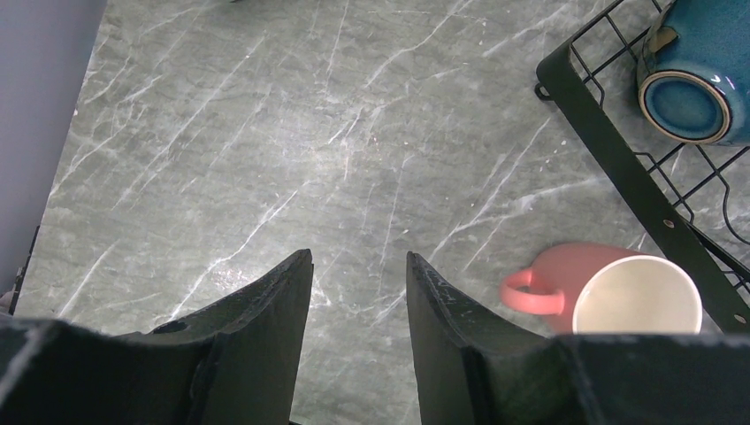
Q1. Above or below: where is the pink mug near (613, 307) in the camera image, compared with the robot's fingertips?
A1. below

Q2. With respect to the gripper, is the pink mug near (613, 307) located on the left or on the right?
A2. right

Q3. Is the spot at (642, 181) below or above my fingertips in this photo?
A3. above

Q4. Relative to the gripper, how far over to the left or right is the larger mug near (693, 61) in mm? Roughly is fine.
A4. right by 201

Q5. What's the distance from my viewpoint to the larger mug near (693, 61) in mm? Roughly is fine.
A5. 232

